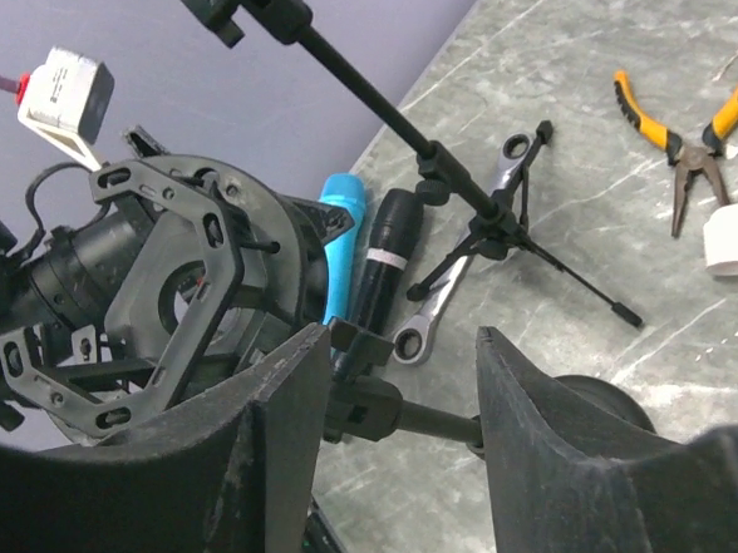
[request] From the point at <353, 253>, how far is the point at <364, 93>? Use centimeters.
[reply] 27.9 cm
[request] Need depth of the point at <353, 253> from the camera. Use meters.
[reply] 0.551 m
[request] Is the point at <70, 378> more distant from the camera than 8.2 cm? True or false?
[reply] true
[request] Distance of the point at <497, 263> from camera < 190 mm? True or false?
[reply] false
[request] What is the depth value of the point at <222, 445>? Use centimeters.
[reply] 7.4 cm
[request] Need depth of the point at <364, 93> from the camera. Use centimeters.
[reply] 28.2 cm
